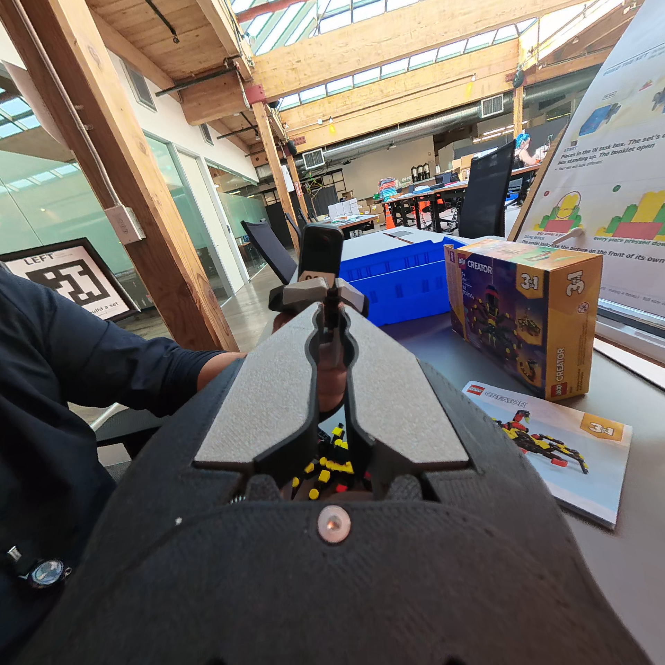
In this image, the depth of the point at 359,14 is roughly 15.6 feet.
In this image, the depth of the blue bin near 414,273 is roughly 1.6 feet.
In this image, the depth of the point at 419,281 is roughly 1.6 feet.
